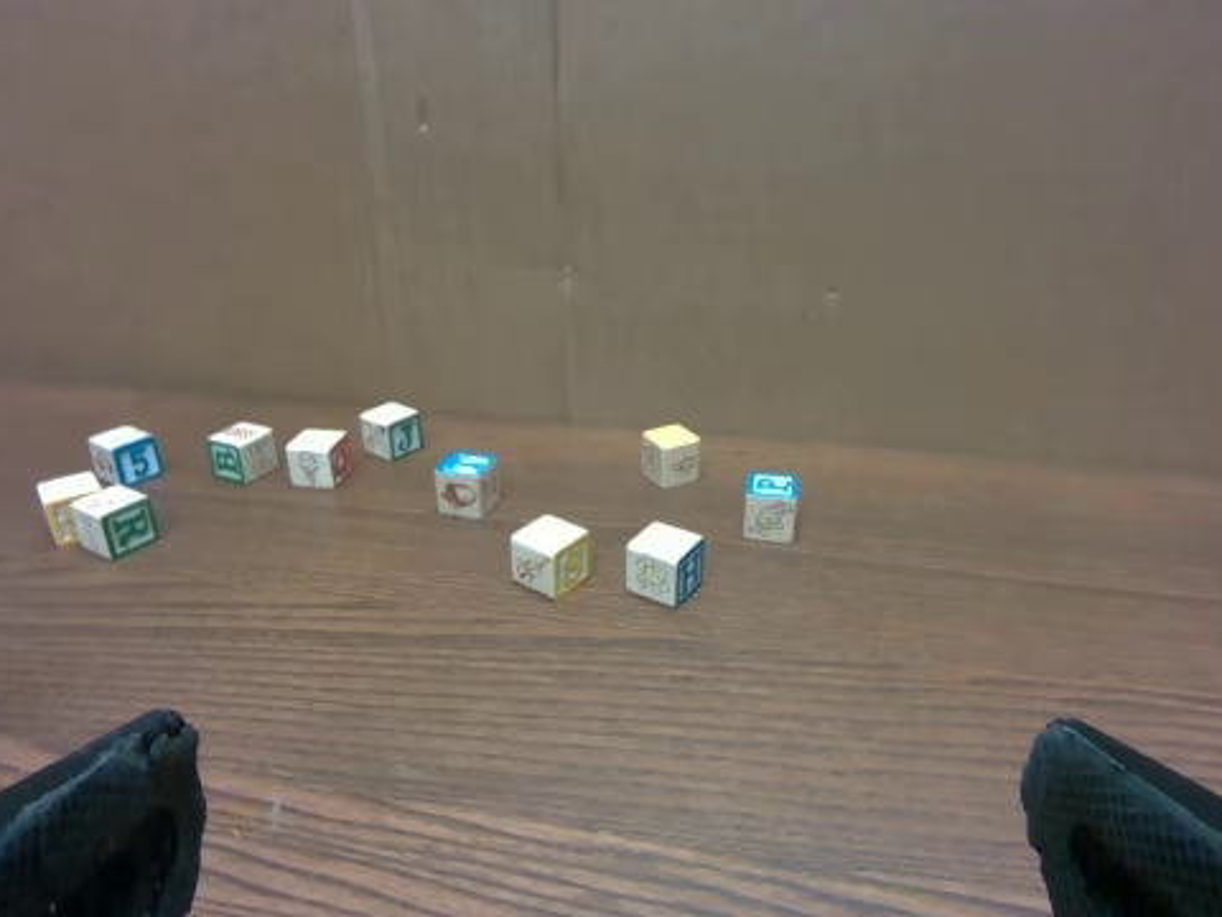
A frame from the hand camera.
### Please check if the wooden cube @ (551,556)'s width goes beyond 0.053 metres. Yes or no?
No

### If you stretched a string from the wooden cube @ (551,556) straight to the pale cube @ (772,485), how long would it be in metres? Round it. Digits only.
0.15

